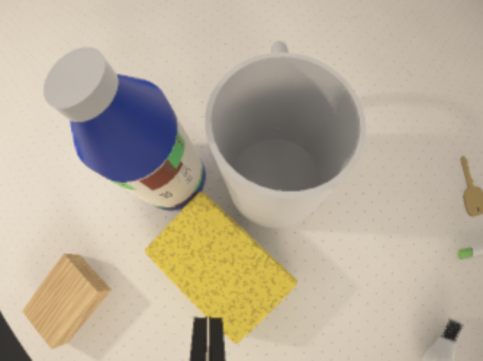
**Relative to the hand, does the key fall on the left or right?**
right

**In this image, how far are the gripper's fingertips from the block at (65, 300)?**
~143 mm

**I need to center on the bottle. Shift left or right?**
left

